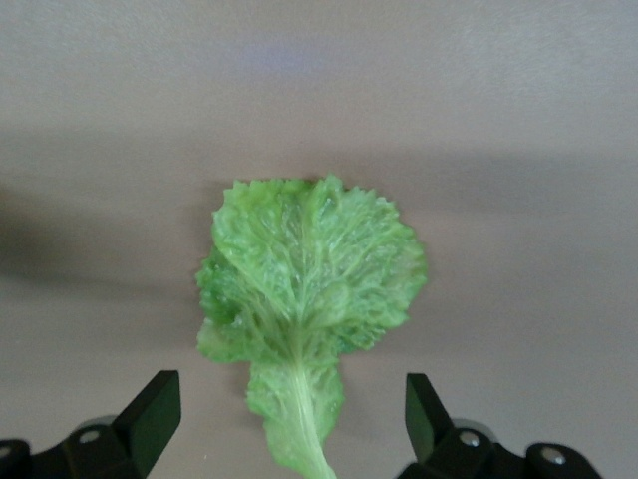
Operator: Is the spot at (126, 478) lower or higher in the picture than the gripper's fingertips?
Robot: lower
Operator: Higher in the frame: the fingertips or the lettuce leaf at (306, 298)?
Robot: the lettuce leaf at (306, 298)
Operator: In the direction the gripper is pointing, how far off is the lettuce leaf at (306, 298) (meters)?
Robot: about 0.031 meters
